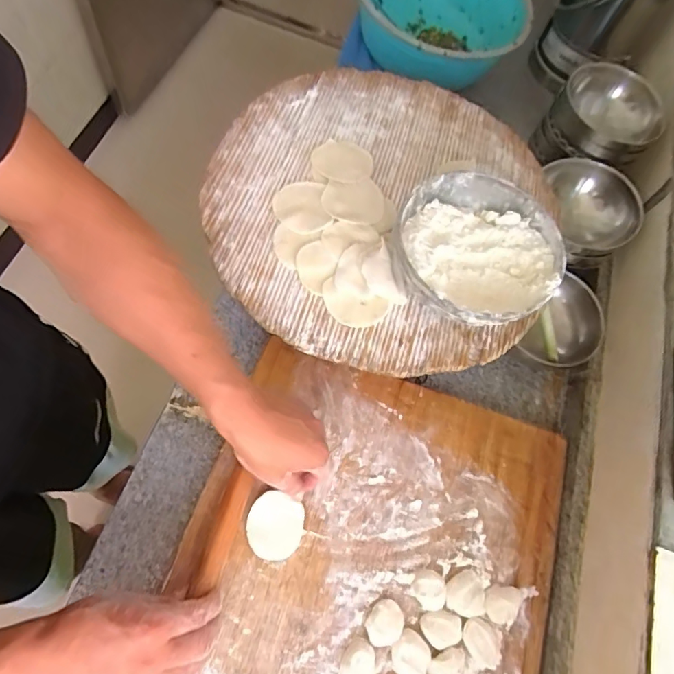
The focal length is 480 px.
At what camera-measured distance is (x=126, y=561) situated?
502 millimetres

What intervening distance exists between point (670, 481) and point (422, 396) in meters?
0.258

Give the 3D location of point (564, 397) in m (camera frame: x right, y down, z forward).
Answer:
(0.304, 0.080, 0.635)

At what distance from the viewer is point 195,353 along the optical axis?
39.9 centimetres

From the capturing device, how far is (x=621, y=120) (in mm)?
648

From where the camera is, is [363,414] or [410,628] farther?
[363,414]

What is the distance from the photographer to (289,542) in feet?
1.650

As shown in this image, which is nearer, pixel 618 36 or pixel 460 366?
pixel 460 366

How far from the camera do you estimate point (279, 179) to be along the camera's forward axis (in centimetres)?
56.1

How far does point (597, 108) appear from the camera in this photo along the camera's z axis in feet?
2.191

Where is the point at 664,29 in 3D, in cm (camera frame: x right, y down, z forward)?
(50.9, -47.7, 73.9)

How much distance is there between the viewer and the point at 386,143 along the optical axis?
1.990ft

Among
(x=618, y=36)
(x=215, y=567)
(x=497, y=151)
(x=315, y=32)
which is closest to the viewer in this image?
(x=215, y=567)

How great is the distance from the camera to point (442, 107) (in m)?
0.646

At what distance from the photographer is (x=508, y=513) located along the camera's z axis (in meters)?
0.546

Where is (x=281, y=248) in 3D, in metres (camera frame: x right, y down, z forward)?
(-0.062, -0.098, 0.530)

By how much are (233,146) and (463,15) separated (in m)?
0.574

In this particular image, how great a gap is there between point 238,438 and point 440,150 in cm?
44.0

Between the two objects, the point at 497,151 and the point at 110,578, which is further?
the point at 497,151

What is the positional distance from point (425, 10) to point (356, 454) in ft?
2.767

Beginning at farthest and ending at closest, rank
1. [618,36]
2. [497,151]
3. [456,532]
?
[618,36] > [497,151] > [456,532]

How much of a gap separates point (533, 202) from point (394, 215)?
0.151 metres

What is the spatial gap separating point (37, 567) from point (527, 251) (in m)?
0.779
